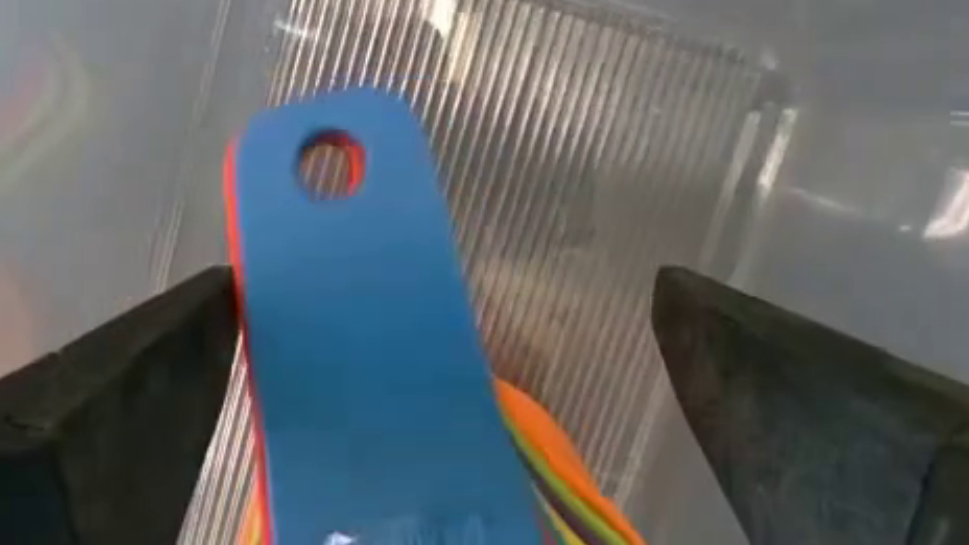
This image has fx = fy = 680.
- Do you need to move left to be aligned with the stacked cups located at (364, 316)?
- yes
